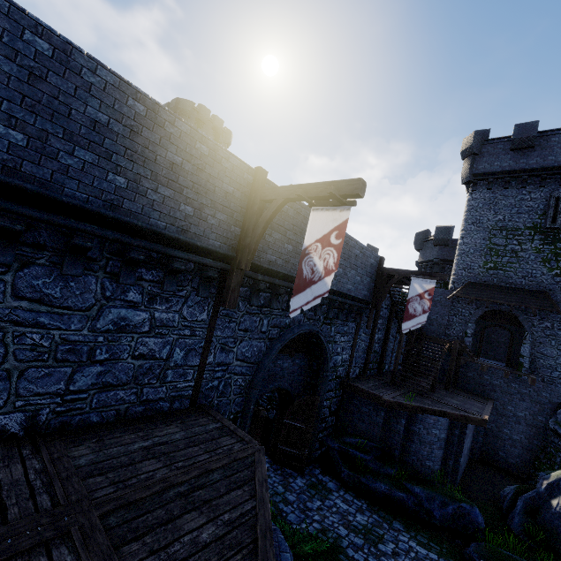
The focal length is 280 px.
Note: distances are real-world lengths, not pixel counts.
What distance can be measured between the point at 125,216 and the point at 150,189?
0.81 metres

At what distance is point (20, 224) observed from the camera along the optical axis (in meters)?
4.60

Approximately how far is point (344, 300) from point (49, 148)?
37.2 feet

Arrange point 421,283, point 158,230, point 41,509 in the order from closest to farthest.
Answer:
point 41,509 → point 158,230 → point 421,283

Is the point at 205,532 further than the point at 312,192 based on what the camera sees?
No

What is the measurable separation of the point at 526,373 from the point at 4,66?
85.8 ft

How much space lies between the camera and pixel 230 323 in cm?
875

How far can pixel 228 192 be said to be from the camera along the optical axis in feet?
24.2

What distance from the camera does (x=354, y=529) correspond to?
9880mm

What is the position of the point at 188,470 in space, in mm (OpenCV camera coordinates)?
(-1763, 3632, 5425)

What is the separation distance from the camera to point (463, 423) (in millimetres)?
14565

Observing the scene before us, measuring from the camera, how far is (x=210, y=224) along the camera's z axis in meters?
7.11

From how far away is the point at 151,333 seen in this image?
6.87 meters

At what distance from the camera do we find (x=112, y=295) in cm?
611

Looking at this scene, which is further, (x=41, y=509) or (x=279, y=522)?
(x=279, y=522)

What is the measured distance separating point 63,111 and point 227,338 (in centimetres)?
645

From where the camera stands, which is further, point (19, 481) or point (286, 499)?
point (286, 499)

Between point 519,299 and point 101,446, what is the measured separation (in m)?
23.8

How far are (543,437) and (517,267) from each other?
10866 millimetres

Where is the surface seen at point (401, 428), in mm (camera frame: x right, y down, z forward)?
(5831, 7104, 13654)

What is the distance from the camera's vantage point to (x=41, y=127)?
452 cm

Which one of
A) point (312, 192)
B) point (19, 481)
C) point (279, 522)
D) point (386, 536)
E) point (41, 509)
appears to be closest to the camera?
point (41, 509)

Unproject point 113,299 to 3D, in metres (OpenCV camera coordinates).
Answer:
(-3.62, 0.40, 6.13)
